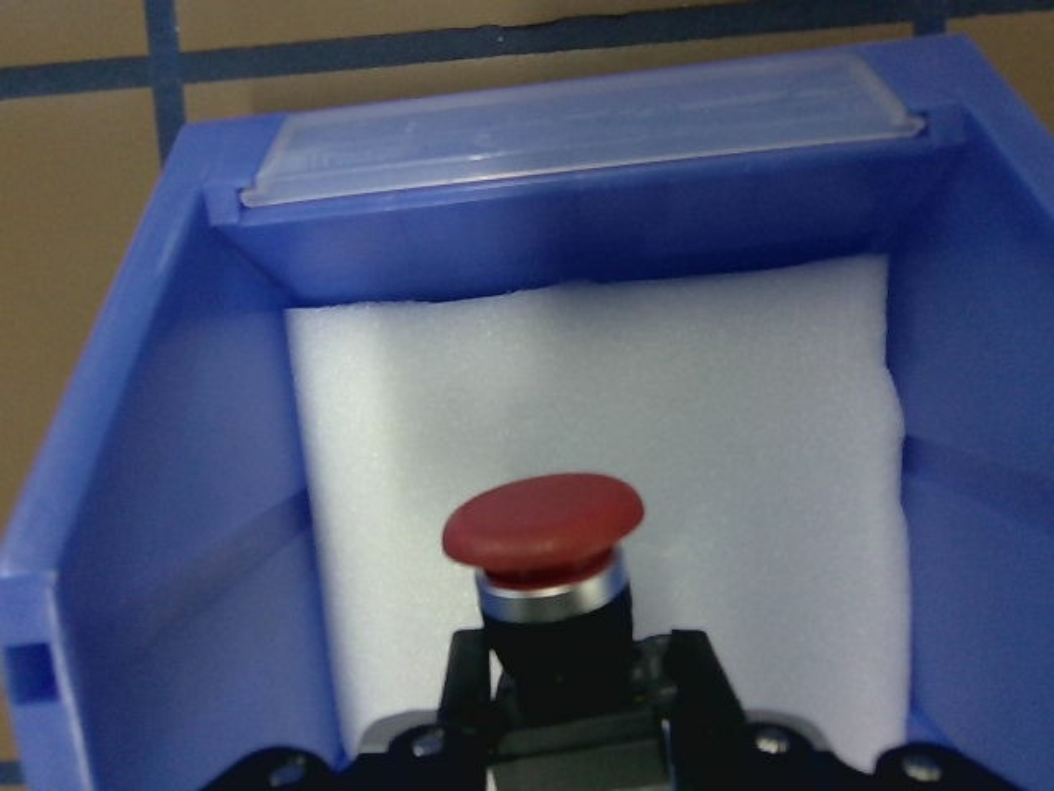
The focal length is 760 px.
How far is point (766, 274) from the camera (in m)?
0.215
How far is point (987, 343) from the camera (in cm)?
17.0
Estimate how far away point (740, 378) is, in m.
0.217
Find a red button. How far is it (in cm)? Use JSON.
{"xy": [544, 531], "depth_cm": 14.4}
